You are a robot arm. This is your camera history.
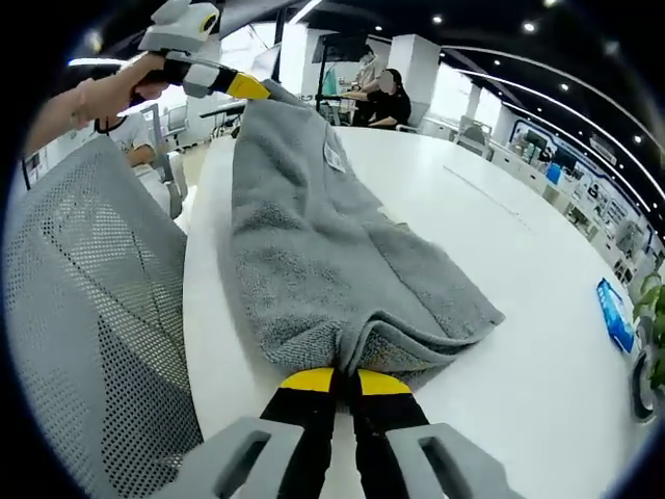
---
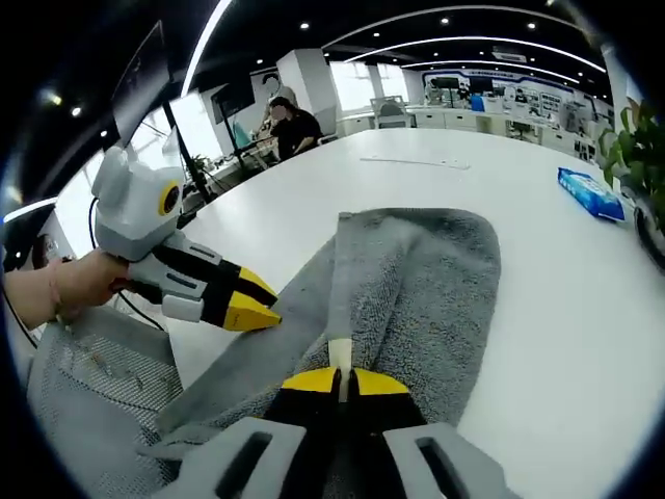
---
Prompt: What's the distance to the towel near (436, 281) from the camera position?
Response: ~6.0 in.

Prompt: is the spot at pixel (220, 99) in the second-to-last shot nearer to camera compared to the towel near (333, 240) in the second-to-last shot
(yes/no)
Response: No.

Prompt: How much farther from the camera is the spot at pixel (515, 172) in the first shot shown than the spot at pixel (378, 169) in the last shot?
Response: 50.8 in.

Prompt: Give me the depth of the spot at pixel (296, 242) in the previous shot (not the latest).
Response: ~6.8 in.

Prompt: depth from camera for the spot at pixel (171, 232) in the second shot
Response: ~6.0 in.

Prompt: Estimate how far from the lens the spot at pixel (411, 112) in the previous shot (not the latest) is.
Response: ~70.5 in.

